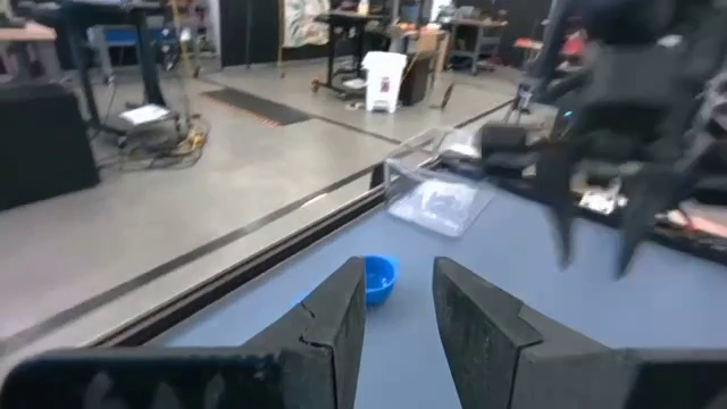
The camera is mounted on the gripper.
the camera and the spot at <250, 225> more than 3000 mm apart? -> No
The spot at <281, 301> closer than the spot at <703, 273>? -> Yes
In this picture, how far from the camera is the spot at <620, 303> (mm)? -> 470 mm from the camera.
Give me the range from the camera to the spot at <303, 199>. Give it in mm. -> I'd estimate 2365 mm.
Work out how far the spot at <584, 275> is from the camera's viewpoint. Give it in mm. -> The camera is 516 mm from the spot at <584, 275>.
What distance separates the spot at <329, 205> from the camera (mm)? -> Maybe 2335 mm.
